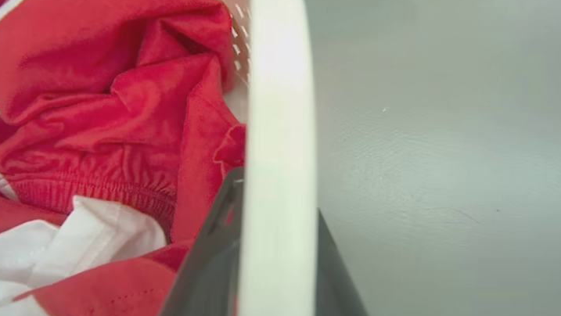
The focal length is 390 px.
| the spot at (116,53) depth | 159mm |
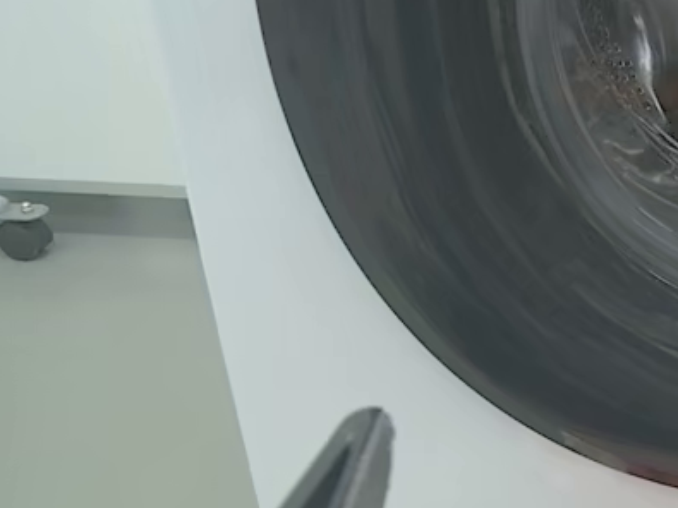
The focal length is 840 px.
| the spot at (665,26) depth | 382mm |
